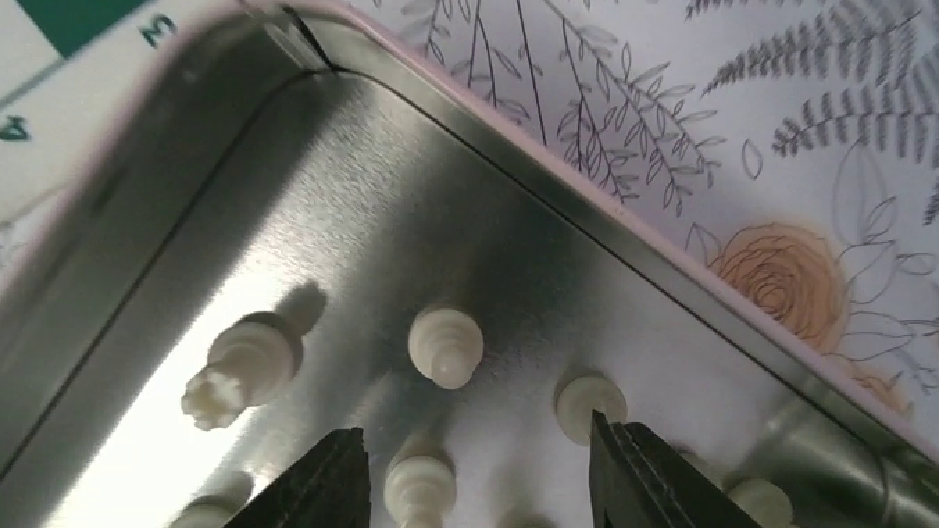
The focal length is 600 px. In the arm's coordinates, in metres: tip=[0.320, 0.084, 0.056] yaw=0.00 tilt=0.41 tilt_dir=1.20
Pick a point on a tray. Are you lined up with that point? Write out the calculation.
Tray: pixel (542, 223)
Going straight down, the gripper lands at: (466, 386)
Gap right in the image ≈ 0.018 m
Gap up in the image ≈ 0.037 m
Image right, in the arm's axes = (cos(yaw), sin(yaw)) = (cos(0.00), sin(0.00)) = (1.000, 0.000)
Image up, in the arm's axes = (-sin(yaw), cos(yaw)) = (0.000, 1.000)
Move = gap right × image right + gap up × image up = 0.018 × (1.000, 0.000) + 0.037 × (0.000, 1.000) = (0.018, 0.037) m
Goal = tip + move = (0.320, 0.084) + (0.018, 0.037) = (0.338, 0.121) m
Distance to move = √(0.018² + 0.037²) = 0.041 m
Lined up (within 0.02 m)? 0.041 ≥ 0.02, so no
